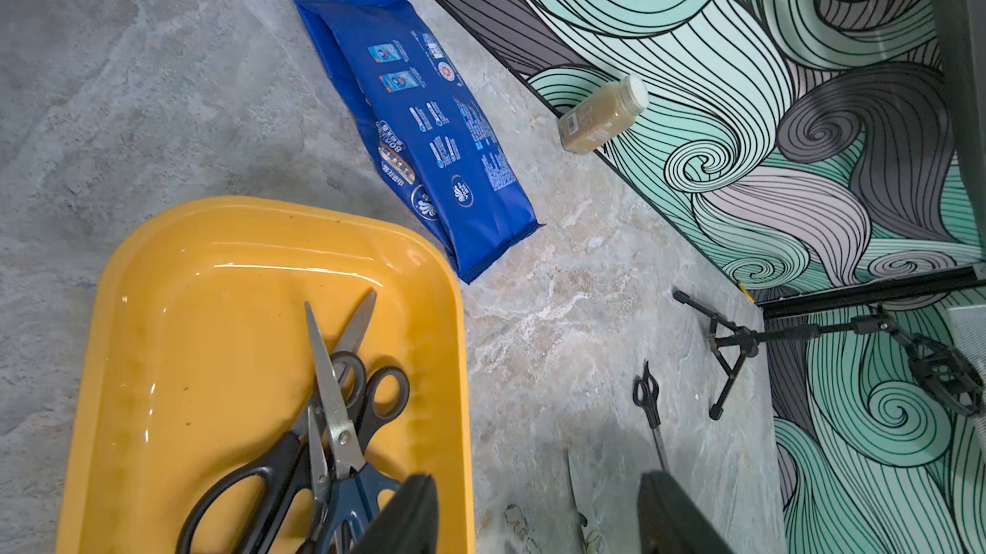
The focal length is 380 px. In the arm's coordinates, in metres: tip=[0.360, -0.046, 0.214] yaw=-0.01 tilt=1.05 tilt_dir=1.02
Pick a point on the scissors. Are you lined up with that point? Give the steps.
Scissors: at (646, 387)
Where the gripper would land if lowered vertically: (329, 458)
Gap right in the image ≈ 0.368 m
Gap up in the image ≈ 0.065 m
Image right, in the arm's axes = (cos(yaw), sin(yaw)) = (cos(-0.01), sin(-0.01)) = (1.000, -0.010)
Image up, in the arm's axes = (-sin(yaw), cos(yaw)) = (0.010, 1.000)
Move = gap right × image right + gap up × image up = 0.368 × (1.000, -0.010) + 0.065 × (0.010, 1.000) = (0.369, 0.061) m
Goal = tip + move = (0.360, -0.046) + (0.369, 0.061) = (0.729, 0.015) m
Length of the move = √(0.369² + 0.061²) = 0.374 m
Lined up (within 0.02 m)? 0.374 ≥ 0.02, so no
